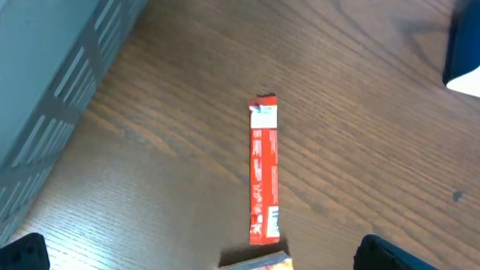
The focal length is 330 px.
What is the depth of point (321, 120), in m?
0.38
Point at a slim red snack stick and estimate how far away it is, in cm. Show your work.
Location: (263, 105)
Edge pixels: (263, 97), (264, 243)
Size in pixels = √((264 - 263)² + (243 - 97)²) = 146 px
Real size ≈ 15.7 cm
Depth = focal length · real size / size in pixels = 330 · 15.7 / 146 = 35.5 cm
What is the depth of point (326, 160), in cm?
37.7
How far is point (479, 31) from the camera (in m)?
0.37
